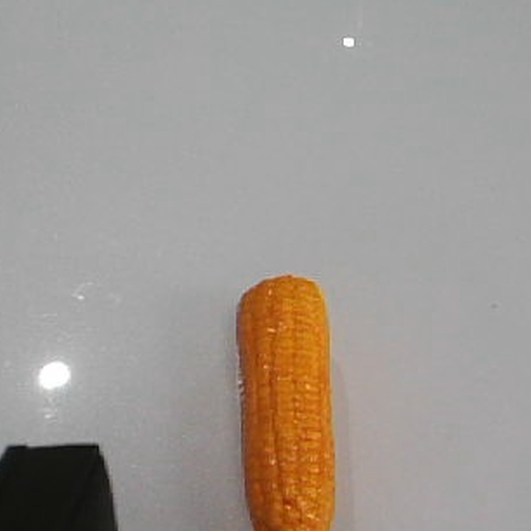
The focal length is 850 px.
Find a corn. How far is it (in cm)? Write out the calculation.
Position in the image: (280, 320)
Edge pixels: (243, 426), (330, 422)
Size in the image = sqrt((330 - 243)^2 + (426 - 422)^2) = 87 px
True size ≈ 3.7 cm
Distance = focal length * true size / size in the image = 850 * 3.7 / 87 = 36.1 cm
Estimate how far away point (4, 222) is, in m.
0.464
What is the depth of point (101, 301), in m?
0.439
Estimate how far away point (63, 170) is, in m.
0.492
